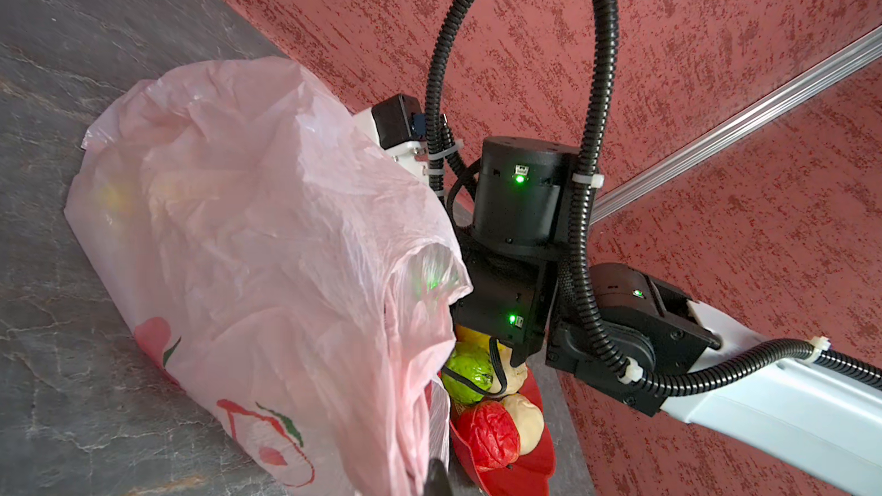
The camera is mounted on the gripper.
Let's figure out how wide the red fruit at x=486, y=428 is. 6 cm.
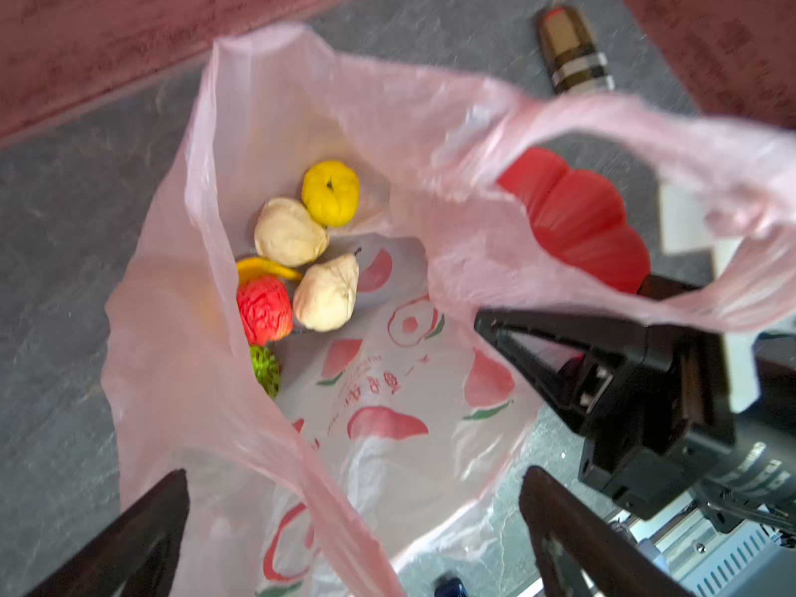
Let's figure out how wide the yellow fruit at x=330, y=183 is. 7 cm.
